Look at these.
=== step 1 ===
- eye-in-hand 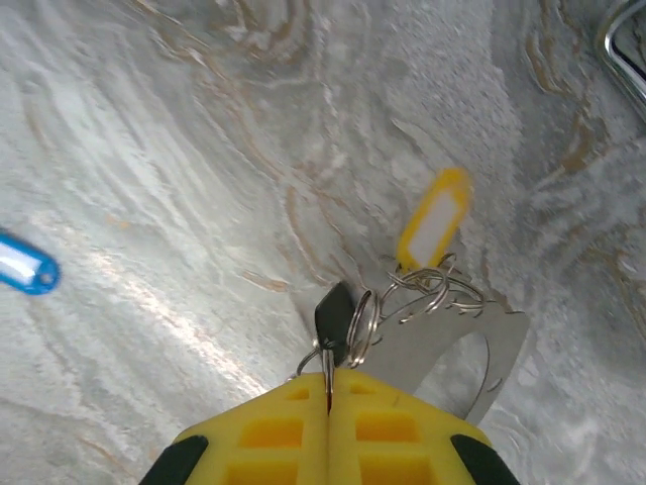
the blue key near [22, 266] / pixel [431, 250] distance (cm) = 21
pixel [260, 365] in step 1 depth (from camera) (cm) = 21
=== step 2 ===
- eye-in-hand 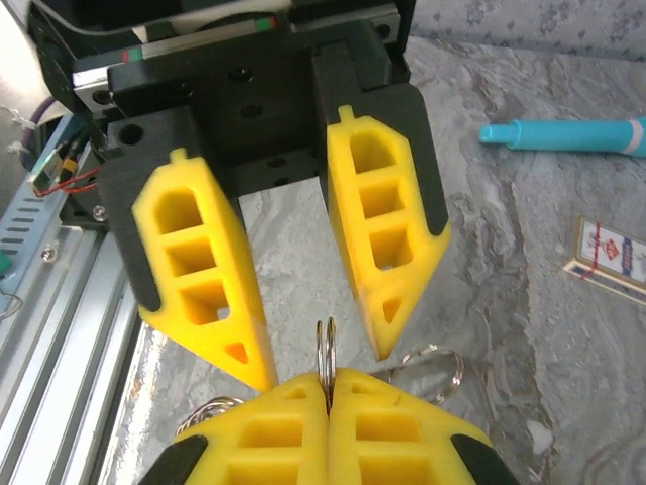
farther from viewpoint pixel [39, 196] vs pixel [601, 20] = pixel [601, 20]
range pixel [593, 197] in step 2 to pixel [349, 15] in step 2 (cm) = 42
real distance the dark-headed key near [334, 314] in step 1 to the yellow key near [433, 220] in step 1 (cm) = 7
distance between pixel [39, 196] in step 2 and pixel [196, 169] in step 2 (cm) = 31
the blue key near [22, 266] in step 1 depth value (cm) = 20
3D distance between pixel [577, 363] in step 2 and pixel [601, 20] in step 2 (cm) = 56
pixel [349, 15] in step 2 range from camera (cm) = 11
